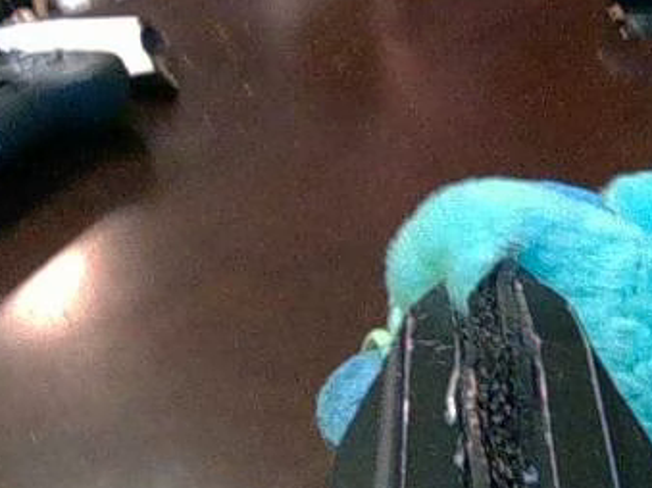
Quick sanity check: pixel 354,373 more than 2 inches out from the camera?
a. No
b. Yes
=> b. Yes
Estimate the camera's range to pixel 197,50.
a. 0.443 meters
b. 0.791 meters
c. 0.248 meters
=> a. 0.443 meters
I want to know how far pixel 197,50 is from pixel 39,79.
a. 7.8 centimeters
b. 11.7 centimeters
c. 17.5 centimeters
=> b. 11.7 centimeters
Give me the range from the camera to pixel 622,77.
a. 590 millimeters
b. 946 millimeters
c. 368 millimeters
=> c. 368 millimeters
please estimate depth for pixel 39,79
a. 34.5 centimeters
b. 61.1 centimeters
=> a. 34.5 centimeters
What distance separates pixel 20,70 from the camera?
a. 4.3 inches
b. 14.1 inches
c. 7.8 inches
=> b. 14.1 inches
